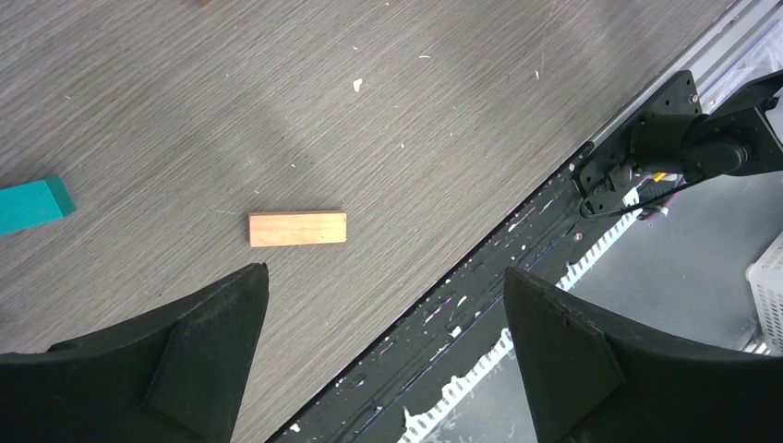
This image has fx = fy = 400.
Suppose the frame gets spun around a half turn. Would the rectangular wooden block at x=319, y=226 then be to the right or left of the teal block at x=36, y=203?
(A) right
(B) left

(B) left

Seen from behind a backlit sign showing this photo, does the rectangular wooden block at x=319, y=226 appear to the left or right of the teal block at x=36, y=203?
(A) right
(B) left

(B) left

